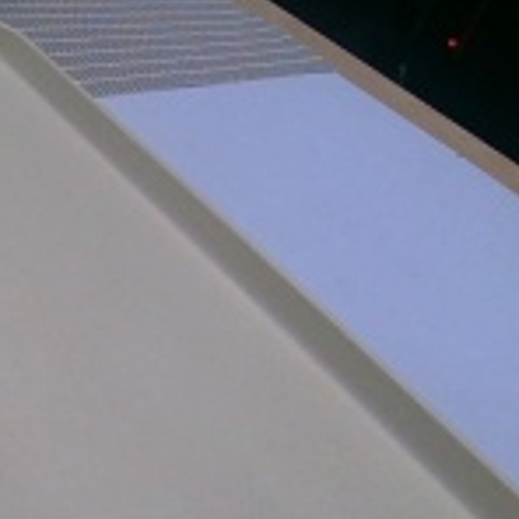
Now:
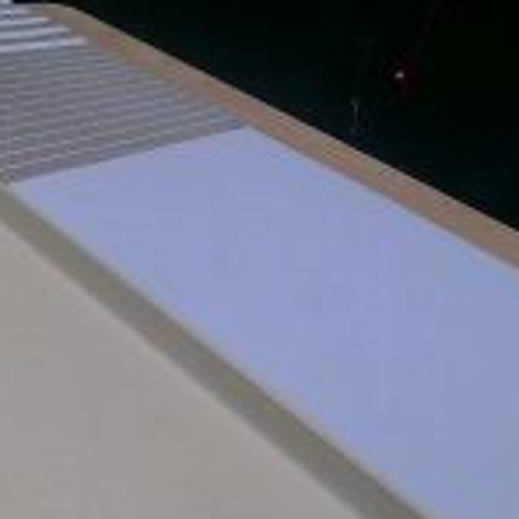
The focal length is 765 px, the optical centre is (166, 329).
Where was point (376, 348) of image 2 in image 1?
[470, 324]
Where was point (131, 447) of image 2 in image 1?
[224, 400]
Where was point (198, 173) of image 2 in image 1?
[283, 113]
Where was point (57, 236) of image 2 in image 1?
[147, 161]
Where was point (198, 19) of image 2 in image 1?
out of view
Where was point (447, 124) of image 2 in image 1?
[494, 100]
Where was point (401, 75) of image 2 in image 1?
[454, 43]
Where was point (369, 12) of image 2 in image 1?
out of view
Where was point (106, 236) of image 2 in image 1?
[191, 168]
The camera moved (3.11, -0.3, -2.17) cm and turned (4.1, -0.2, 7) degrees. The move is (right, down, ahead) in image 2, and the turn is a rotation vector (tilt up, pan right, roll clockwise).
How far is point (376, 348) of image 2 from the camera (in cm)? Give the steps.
Match in image 1: (470, 324)
Lens distortion: small
Corrected for the turn = (470, 324) rotated by (-4.1, 0.2, -7) degrees = (474, 341)
Shift in x = 474 - 376 = 98 px
Pixels from centre = 474 - 166 = 308 px
Depth = (focal length · move right - pixels from centre · move ahead) / shift = (765 · 3.11 - 308 · (-2.17)) / 98 = (2379.15 - (-668.36)) / 98 = 3047.51 / 98 = 31.1 cm
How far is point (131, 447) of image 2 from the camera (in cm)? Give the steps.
Match in image 1: (224, 400)
Lens distortion: small
Corrected for the turn = (224, 400) rotated by (-4.1, 0.2, -7) degrees = (239, 448)
Shift in x = 239 - 131 = 108 px
Pixels from centre = 239 - 166 = 73 px
Depth = (focal length · move right - pixels from centre · move ahead) / shift = (765 · 3.11 - 73 · (-2.17)) / 108 = (2379.15 - (-158.41)) / 108 = 2537.56 / 108 = 23.5 cm
